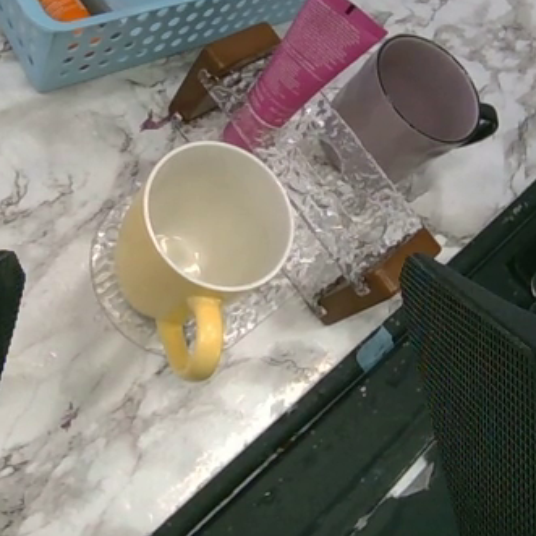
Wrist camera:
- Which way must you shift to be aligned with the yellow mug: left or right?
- left
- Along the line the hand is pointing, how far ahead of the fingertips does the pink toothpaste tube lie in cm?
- roughly 20.5 cm
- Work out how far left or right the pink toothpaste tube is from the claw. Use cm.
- 5.8 cm to the right
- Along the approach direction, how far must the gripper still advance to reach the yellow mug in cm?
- roughly 14.9 cm
